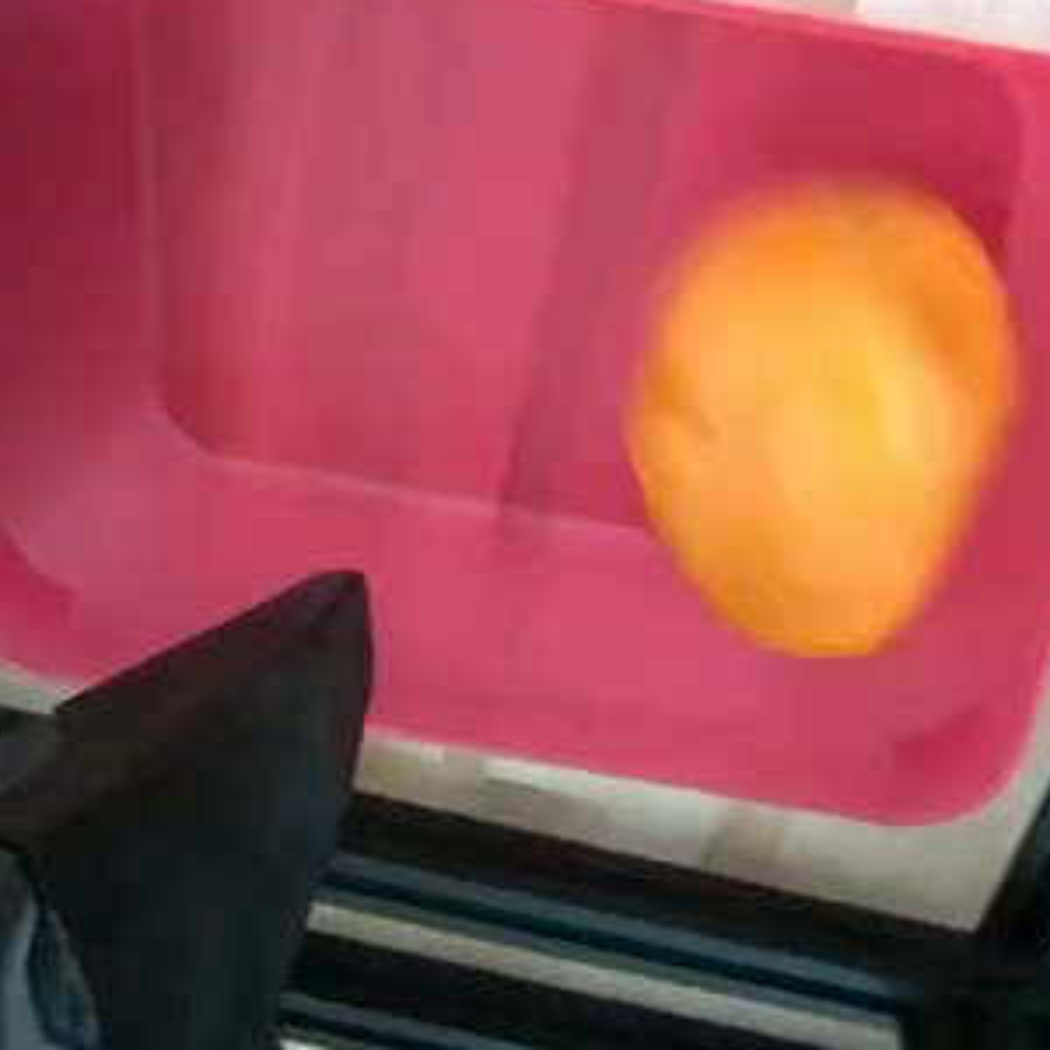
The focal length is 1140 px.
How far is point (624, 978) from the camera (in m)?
0.30
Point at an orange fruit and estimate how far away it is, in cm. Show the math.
Position in the image: (827, 379)
Edges: (655, 338), (983, 479)
Size in the image = √((983 − 655)² + (479 − 338)²) = 357 px
Physical size ≈ 5.5 cm
Depth = focal length × physical size ÷ size in the image = 1140 × 5.5 ÷ 357 = 17.6 cm
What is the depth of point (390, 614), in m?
0.22
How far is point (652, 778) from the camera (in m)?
0.20
